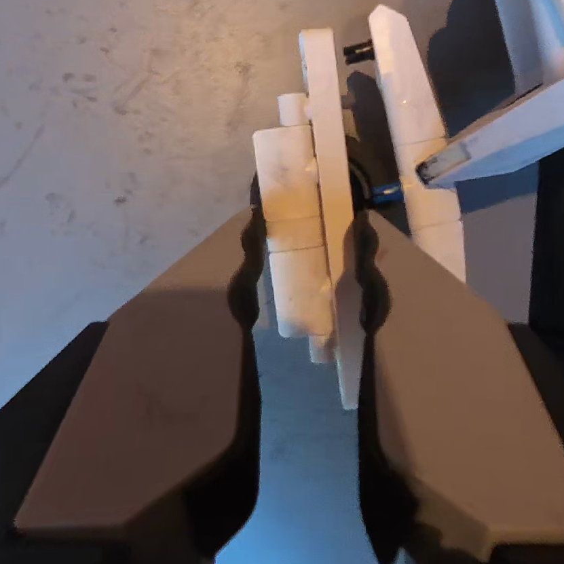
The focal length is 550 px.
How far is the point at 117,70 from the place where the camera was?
0.17 metres

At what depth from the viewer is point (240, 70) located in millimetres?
177

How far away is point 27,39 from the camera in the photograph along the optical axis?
0.17 meters

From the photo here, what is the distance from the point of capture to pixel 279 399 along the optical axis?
0.19 meters

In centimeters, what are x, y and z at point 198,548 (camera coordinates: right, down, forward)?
(-1.1, 3.5, 7.4)

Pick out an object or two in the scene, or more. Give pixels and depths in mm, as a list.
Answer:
- white panel assembly (328, 177): 148 mm
- blue pin (384, 192): 160 mm
- black pin (355, 52): 155 mm

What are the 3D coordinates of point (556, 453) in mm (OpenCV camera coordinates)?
(36, 22, 71)

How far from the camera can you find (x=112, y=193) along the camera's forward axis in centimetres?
17.9

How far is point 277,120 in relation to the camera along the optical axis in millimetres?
181

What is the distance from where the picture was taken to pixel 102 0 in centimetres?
17.1

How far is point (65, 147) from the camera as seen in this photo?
0.18 metres
